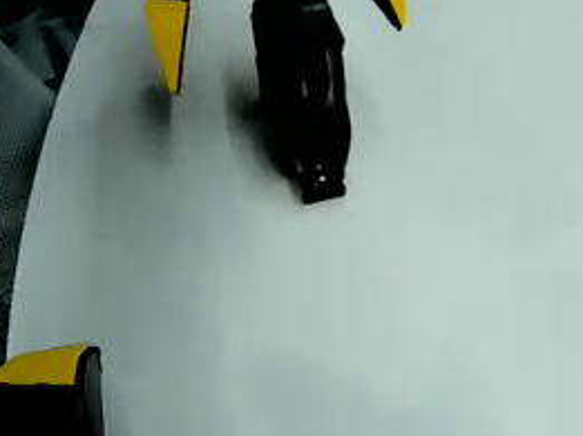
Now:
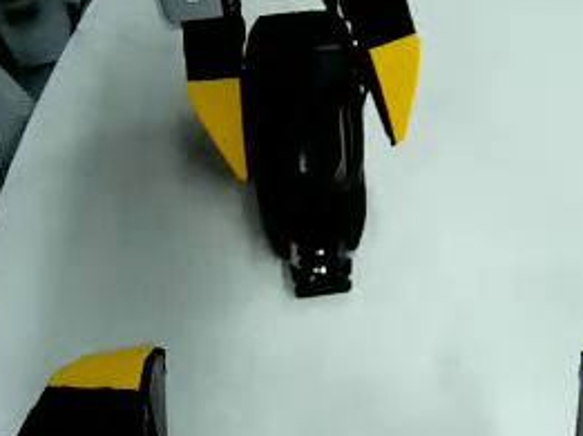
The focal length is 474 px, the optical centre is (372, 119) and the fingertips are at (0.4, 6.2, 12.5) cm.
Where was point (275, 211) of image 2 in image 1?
[279, 135]
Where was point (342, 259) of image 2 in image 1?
[336, 170]
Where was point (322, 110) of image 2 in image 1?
[315, 48]
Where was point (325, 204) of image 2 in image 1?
[320, 124]
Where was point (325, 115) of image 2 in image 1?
[317, 52]
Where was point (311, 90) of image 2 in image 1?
[307, 36]
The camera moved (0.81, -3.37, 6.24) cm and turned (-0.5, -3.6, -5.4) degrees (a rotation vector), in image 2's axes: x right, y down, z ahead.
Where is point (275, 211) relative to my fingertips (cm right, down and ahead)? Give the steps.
In image 1: (279, 135)
Lens distortion: small
Corrected for the turn = (279, 135) rotated by (0.5, 3.6, 5.4) degrees = (309, 123)
Parallax in y = 123 − 211 = -88 px
Pixels from centre = 123 − 119 = 4 px
Depth = (focal length × move down − pixels from centre × move ahead) / parallax = (474 × (-3.37) − 4 × 6.24) / (-88) = (-1597.38 − 24.96) / (-88) = -1622.34 / (-88) = 18.4 cm
Right of the camera = (x − centre x) × depth / focal length = (275 − 372) × 18.4 / 474 = -3.8 cm
Down from the camera = (y − centre y) × depth / focal length = (211 − 119) × 18.4 / 474 = 3.6 cm
From the fingertips = (right, down, depth) − fingertips = (-3.8, 3.6, 18.4) − (0.4, 6.2, 12.5) = (-4.2, -2.6, 5.9) cm
Between the fingers? no
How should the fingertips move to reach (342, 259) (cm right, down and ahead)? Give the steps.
In image 1: (336, 170)
Lens distortion: small
Corrected for the turn = (336, 170) rotated by (0.5, 3.6, 5.4) degrees = (361, 163)
Parallax in y = 163 − 259 = -96 px
Pixels from centre = 163 − 119 = 44 px
Depth = (focal length × move down − pixels from centre × move ahead) / parallax = (474 × (-3.37) − 44 × 6.24) / (-96) = (-1597.38 − 274.56) / (-96) = -1871.94 / (-96) = 19.5 cm
Right of the camera ≈ -1.3 cm
Down from the camera ≈ 6.0 cm
From the fingertips = (right, down, depth) − fingertips = (-1.3, 6.0, 19.5) − (0.4, 6.2, 12.5) = (-1.7, -0.2, 7.0) cm
Between the fingers? no
